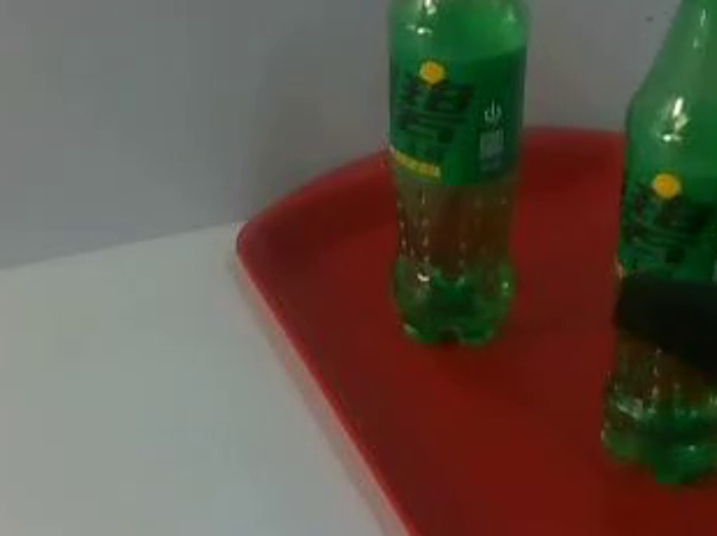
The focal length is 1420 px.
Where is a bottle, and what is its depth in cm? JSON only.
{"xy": [458, 19], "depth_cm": 57.9}
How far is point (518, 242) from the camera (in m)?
0.76
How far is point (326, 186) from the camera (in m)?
0.77
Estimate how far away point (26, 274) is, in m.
0.75
